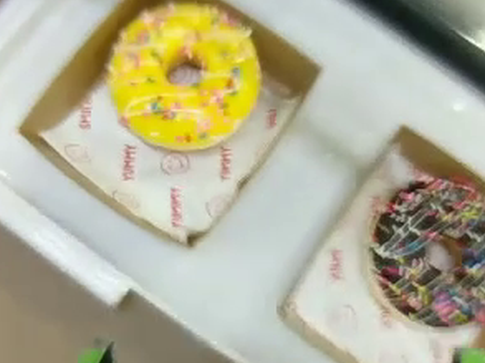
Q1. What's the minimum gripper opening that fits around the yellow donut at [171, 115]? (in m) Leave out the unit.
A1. 0.092

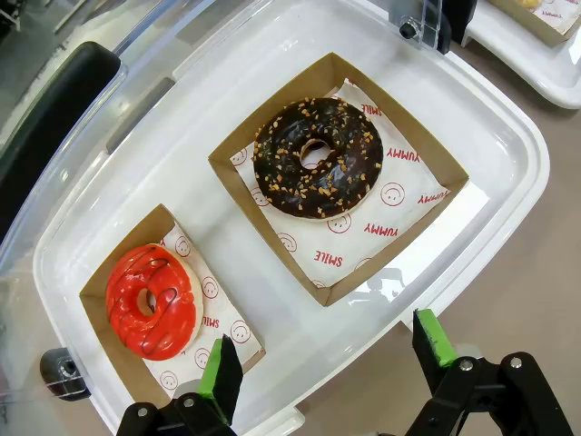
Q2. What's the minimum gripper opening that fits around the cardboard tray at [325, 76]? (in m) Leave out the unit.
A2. 0.142

